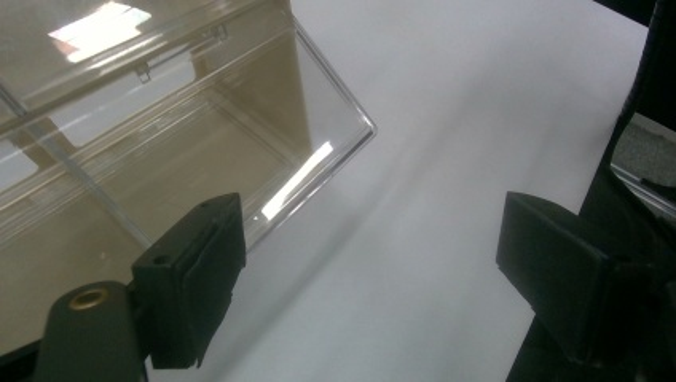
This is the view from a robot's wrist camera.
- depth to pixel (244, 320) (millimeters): 219
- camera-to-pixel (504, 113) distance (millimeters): 347
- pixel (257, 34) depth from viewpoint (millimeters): 190
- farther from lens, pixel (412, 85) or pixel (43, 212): pixel (412, 85)
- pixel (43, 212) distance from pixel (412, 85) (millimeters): 320
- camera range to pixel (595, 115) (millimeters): 366
